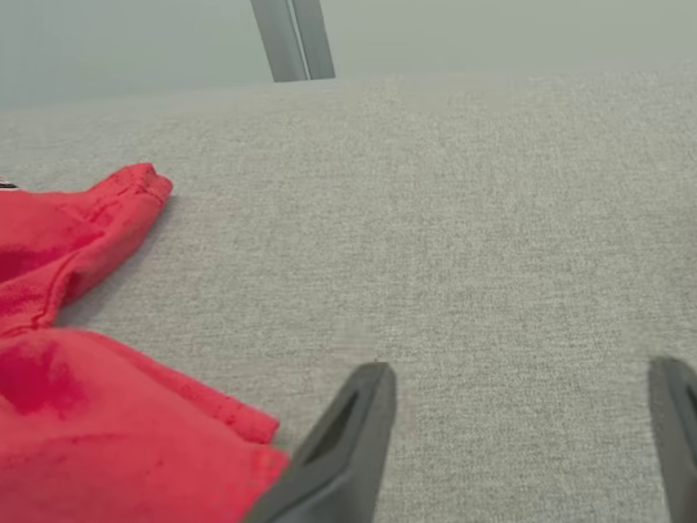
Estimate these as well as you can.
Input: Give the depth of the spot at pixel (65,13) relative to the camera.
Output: The camera is 817 millimetres from the spot at pixel (65,13).
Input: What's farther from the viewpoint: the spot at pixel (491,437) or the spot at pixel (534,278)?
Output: The spot at pixel (534,278), by depth.
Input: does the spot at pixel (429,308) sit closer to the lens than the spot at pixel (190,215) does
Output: yep
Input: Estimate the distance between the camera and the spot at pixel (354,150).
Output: The spot at pixel (354,150) sits about 348 millimetres away.
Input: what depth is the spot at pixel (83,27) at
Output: It's about 823 millimetres away.
